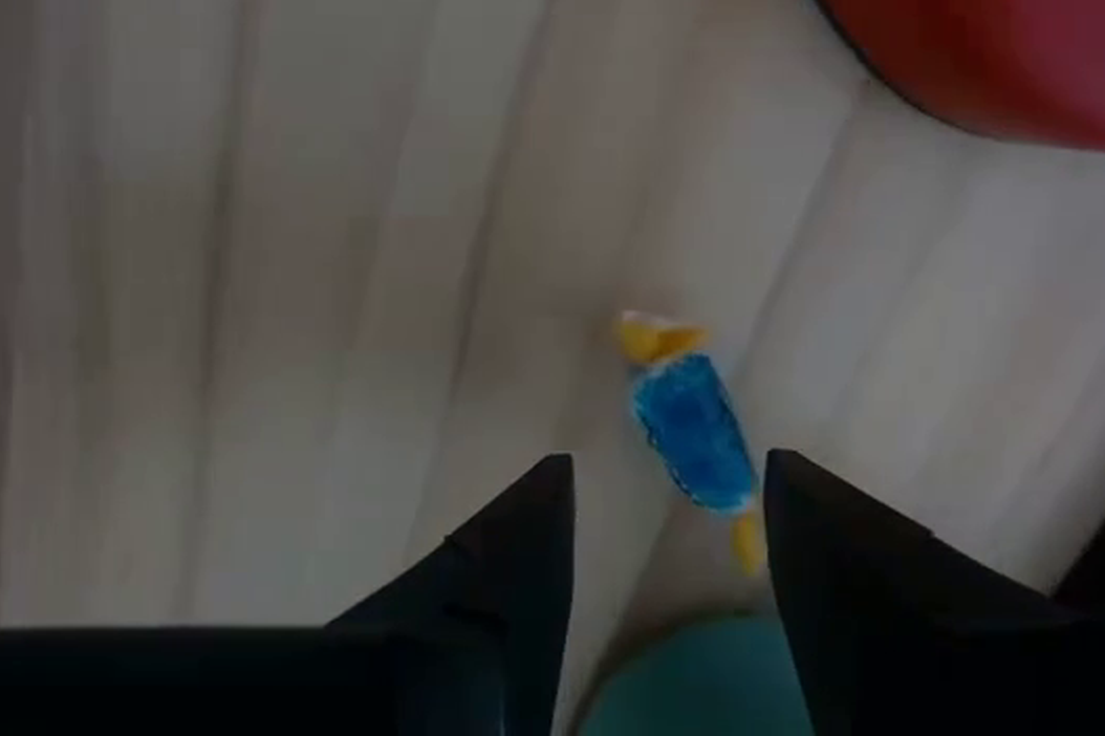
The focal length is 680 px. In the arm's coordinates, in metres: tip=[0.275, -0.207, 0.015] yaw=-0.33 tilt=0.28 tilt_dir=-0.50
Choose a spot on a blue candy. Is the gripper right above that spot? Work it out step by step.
Blue candy: at (688, 426)
Spot straight below the gripper: (609, 410)
Error right in the image ≈ 0.012 m
Error up in the image ≈ 0.000 m
Image right, in the arm's axes = (cos(yaw), sin(yaw)) = (cos(-0.33), sin(-0.33)) = (0.946, -0.324)
Image up, in the arm's axes = (-sin(yaw), cos(yaw)) = (0.324, 0.946)
Move = error right × image right + error up × image up = 0.012 × (0.946, -0.324) + 0.000 × (0.324, 0.946) = (0.011, -0.004) m
New position = tip + move = (0.275, -0.207) + (0.011, -0.004) = (0.286, -0.211) m
Length of the move = √(0.011² + (-0.004)²) = 0.012 m
Lined up (within 0.02 m)? 0.012 < 0.02, so yes
